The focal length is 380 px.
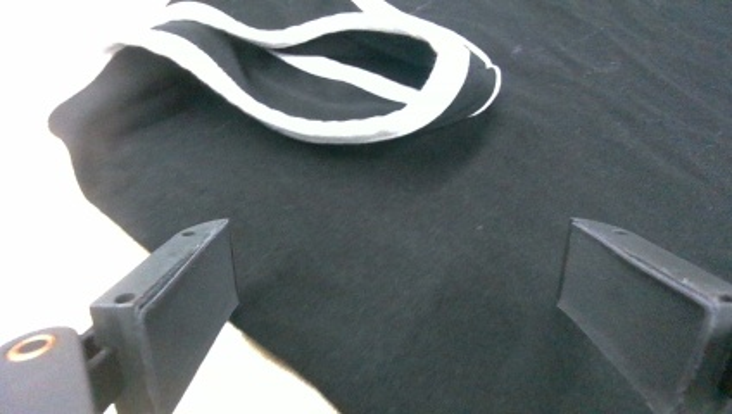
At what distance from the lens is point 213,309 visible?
0.274 ft

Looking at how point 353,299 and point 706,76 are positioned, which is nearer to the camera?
point 353,299

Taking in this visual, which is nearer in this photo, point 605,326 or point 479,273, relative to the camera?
point 605,326

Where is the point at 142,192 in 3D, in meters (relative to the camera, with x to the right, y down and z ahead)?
(-0.082, -0.006, 0.136)

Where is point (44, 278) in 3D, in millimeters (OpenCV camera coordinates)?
(-104, 23, 120)

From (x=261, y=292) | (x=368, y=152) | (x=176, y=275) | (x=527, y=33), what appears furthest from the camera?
(x=527, y=33)

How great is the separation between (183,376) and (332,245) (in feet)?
0.218

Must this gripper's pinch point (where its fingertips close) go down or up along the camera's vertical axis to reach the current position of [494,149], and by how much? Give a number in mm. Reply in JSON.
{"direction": "up", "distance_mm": 31}

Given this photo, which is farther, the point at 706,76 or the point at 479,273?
the point at 706,76

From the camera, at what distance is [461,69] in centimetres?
12.1

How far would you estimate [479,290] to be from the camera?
0.401 feet

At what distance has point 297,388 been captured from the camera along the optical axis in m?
0.108

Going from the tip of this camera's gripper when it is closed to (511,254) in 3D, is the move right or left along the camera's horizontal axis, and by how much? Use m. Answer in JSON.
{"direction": "right", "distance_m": 0.040}

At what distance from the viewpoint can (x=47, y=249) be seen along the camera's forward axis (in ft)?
0.408

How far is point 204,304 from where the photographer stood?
0.079 meters

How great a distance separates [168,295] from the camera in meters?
0.066

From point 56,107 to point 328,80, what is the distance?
10.9cm

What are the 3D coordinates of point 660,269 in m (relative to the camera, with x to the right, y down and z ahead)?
(0.053, 0.011, 0.067)

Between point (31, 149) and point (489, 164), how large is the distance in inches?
6.95

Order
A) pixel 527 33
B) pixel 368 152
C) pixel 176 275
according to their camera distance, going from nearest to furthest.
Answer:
pixel 176 275 → pixel 368 152 → pixel 527 33

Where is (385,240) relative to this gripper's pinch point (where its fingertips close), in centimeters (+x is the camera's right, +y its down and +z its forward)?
(-0.3, 0.4, 1.9)

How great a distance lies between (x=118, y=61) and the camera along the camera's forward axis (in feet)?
0.461

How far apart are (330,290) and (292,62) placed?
0.333 ft

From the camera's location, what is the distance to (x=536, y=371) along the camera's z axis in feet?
0.360

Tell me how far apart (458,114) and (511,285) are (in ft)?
0.212

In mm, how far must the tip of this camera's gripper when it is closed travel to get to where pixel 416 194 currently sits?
32

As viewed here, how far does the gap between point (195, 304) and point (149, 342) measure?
0.051ft
